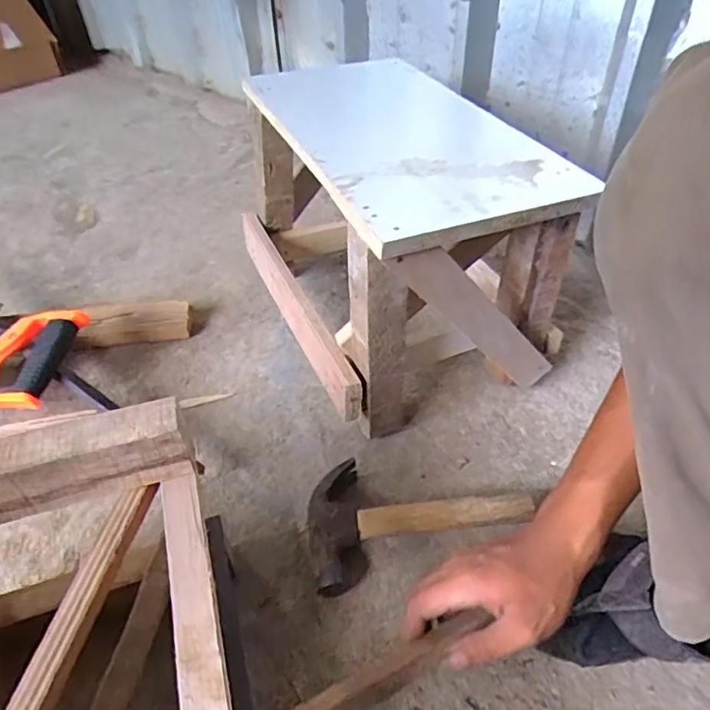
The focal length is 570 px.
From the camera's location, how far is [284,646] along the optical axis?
49.3 centimetres

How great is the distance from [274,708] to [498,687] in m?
0.181

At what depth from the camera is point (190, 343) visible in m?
0.754

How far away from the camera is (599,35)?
0.755 m

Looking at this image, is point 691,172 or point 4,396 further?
point 4,396

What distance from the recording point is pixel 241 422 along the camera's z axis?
0.659 m

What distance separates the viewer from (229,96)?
4.061ft

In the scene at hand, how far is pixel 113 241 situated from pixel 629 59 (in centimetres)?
79.1

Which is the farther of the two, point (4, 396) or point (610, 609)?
point (4, 396)

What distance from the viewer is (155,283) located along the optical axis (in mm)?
848

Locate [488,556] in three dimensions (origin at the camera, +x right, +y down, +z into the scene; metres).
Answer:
(0.096, 0.146, 0.412)

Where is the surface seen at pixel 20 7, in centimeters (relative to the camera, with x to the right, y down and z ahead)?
(-72.7, -75.6, 123.6)

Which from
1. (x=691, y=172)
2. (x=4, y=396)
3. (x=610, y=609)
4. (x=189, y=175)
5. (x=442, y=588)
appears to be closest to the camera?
(x=691, y=172)

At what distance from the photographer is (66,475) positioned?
0.374 metres

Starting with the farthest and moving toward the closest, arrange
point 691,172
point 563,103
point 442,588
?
point 563,103, point 442,588, point 691,172

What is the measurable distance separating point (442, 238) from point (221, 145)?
2.726 ft

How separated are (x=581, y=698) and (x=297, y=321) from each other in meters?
0.448

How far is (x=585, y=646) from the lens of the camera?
1.472ft

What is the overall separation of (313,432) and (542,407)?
27.2cm

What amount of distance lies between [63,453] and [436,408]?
1.377 feet

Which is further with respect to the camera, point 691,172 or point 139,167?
point 139,167

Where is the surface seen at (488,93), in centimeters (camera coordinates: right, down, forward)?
(21.5, -42.0, 91.3)

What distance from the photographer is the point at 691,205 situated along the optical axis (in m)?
0.202
